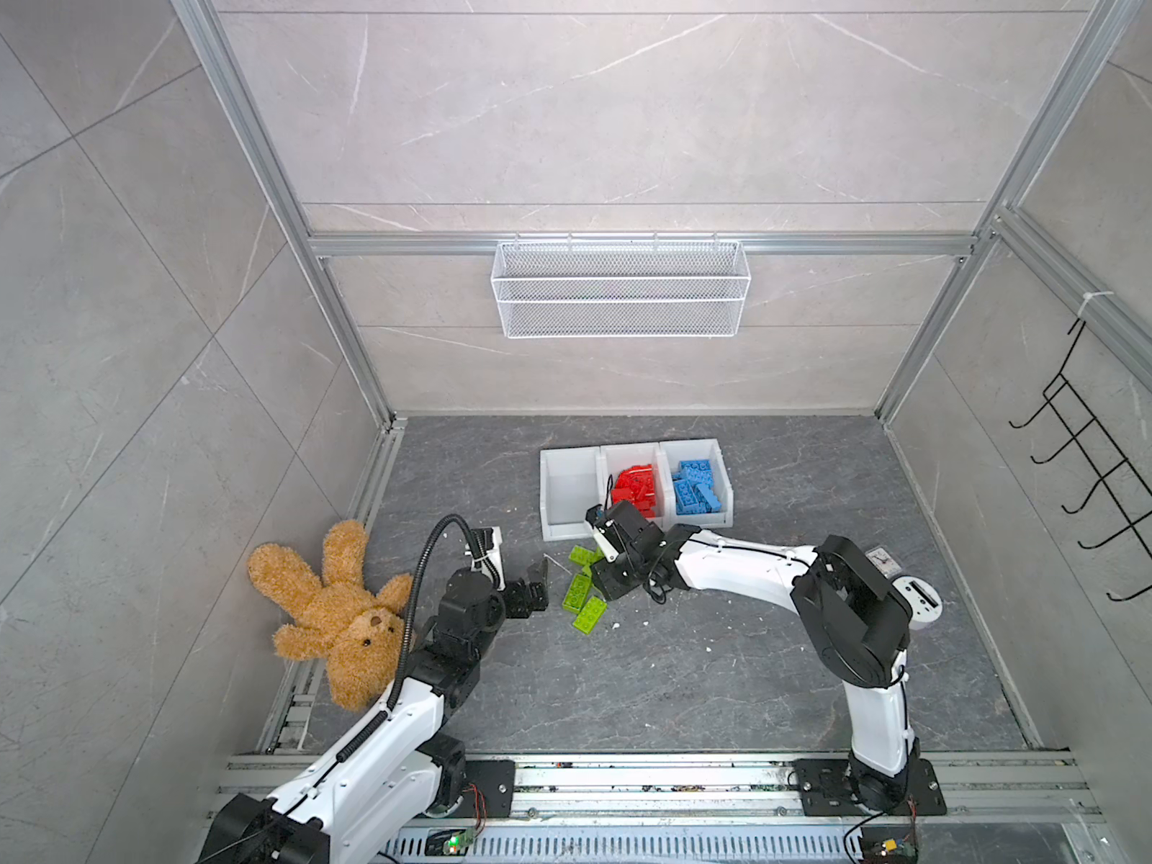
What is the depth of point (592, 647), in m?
0.885
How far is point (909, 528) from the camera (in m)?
1.040
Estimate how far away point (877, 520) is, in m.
1.055
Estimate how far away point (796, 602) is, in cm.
51.6
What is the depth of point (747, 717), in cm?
81.7
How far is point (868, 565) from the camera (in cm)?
54.2
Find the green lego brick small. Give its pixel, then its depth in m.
(588, 621), 0.908 m
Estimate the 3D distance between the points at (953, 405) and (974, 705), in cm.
55.1
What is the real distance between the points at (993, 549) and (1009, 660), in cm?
19.2
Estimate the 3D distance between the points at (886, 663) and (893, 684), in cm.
5.7
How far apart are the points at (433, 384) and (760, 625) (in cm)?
86.6
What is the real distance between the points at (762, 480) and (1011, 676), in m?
0.539
